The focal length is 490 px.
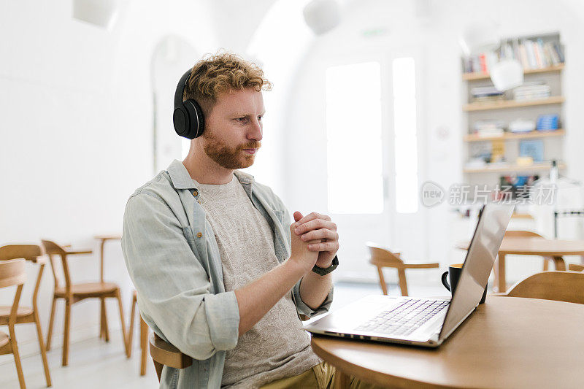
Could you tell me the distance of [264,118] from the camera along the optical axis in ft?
18.2

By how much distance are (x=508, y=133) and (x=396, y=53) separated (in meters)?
1.59

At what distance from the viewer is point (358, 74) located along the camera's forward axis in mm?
6031

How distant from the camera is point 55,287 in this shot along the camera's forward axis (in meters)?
3.36

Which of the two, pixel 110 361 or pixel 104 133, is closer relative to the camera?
pixel 110 361

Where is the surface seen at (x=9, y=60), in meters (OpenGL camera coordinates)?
(-1.88, 0.90, -3.24)

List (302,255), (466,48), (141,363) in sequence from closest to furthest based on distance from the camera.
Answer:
(302,255) → (141,363) → (466,48)

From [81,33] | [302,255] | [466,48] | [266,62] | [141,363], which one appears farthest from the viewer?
[266,62]

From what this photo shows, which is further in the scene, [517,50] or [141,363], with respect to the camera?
[517,50]

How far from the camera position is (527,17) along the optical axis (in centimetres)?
532

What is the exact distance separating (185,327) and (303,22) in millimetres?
5333

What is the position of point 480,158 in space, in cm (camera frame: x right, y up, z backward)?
(216, 41, -555)

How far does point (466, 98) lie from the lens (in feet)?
18.7

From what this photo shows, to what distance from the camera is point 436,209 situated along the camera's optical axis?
5695 millimetres

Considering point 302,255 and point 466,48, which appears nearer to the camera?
point 302,255

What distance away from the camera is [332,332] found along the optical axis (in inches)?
37.4

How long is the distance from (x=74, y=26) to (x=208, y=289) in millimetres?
3199

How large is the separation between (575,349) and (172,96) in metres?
4.11

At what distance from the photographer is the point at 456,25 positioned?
18.2ft

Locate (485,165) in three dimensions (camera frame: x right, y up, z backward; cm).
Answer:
(218, 33, -546)

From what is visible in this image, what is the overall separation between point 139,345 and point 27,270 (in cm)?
93

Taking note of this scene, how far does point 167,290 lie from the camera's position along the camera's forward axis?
1.03 m

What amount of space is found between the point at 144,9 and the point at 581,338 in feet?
13.5
